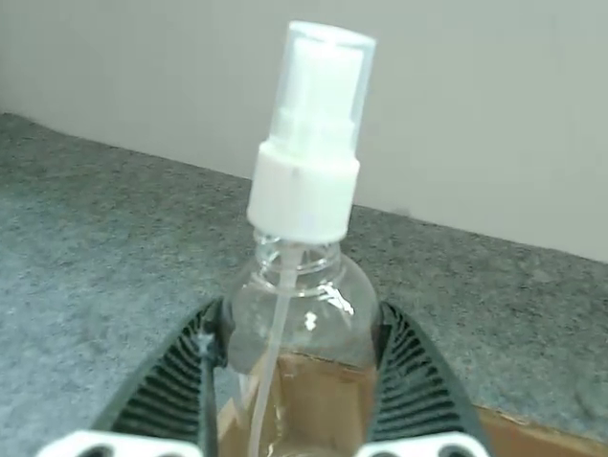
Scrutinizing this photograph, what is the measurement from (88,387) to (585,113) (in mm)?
283

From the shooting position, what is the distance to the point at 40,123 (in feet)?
1.63

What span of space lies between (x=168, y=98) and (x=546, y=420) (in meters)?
0.36

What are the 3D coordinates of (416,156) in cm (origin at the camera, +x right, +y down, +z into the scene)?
(7.7, -4.9, 29.0)

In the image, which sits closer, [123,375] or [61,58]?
[123,375]

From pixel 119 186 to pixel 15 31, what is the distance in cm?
22.9

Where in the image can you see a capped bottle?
(303, 237)

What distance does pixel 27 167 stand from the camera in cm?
40.1

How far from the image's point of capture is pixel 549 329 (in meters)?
0.22

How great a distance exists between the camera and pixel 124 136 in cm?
43.4

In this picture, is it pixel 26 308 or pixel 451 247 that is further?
pixel 451 247

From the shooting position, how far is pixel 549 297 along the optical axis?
0.24m

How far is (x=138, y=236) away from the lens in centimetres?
29.8

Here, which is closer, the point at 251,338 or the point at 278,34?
the point at 251,338

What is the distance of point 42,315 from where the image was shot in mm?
233

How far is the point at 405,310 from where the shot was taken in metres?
0.23

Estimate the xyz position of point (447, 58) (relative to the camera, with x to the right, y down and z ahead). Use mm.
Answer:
(84, -100, 253)

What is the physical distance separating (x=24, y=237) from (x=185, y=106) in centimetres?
16.0
